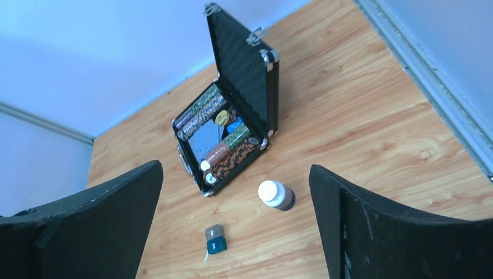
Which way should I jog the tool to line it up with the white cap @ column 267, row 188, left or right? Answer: In the photo, the white cap @ column 267, row 188 is found to the right of the gripper.
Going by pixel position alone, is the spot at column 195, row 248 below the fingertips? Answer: Yes.
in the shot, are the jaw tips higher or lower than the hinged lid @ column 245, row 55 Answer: The jaw tips are lower in the shot.
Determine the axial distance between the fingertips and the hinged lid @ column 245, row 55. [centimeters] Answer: For the fingertips to be even with the hinged lid @ column 245, row 55, the arm must advance 39.4 cm.
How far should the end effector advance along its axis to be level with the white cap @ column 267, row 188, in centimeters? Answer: In the pointing direction, the distance still to close between the jaws and the white cap @ column 267, row 188 is 14.4 cm.
